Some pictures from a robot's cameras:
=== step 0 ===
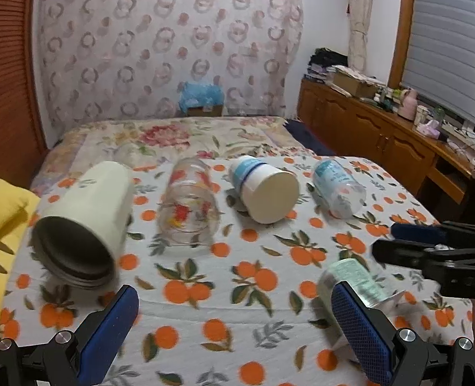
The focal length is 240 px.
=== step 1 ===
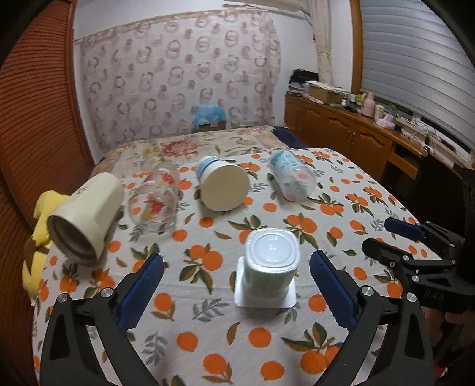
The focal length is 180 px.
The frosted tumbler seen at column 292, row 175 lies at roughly 0.25 meters from the camera.
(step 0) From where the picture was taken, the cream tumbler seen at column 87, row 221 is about 0.16 meters away.
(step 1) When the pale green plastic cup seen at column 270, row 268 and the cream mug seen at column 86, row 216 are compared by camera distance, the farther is the cream mug.
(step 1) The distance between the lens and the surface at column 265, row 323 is 0.14 meters.
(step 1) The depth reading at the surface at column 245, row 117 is 2.03 meters.
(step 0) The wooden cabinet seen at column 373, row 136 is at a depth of 1.44 meters.
